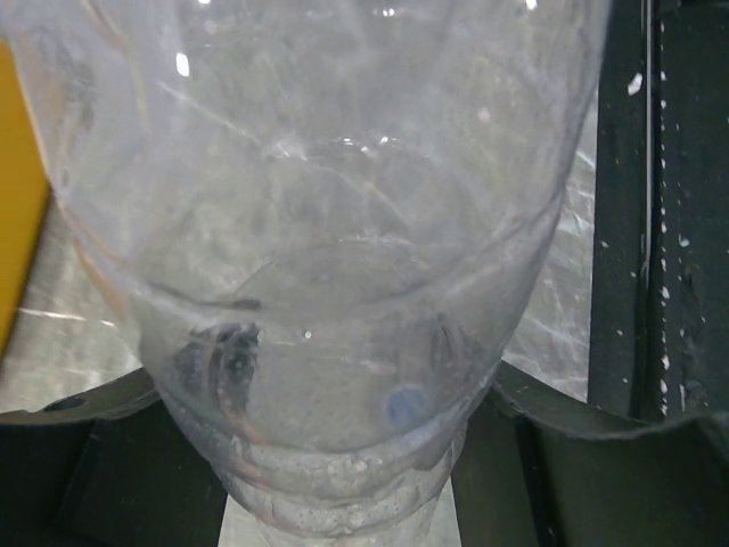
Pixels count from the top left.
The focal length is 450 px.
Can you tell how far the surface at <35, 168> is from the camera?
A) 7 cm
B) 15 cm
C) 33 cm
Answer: C
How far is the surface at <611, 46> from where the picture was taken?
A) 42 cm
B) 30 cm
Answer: B
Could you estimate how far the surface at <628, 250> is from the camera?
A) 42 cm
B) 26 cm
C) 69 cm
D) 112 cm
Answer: B
